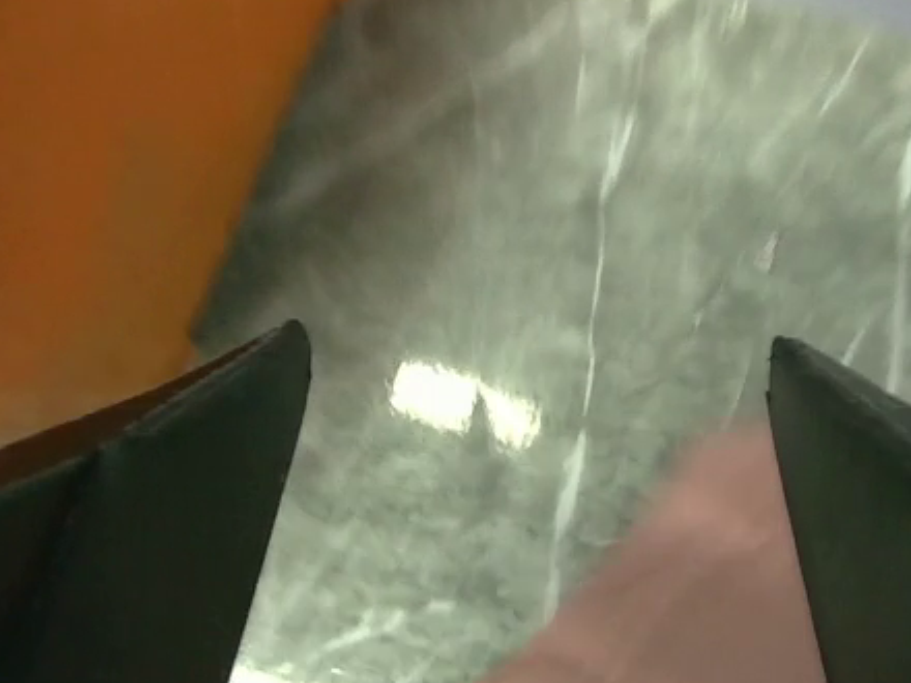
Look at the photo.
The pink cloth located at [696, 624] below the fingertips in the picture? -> yes
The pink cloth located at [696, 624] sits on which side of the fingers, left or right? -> right
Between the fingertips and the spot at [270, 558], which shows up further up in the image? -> the fingertips
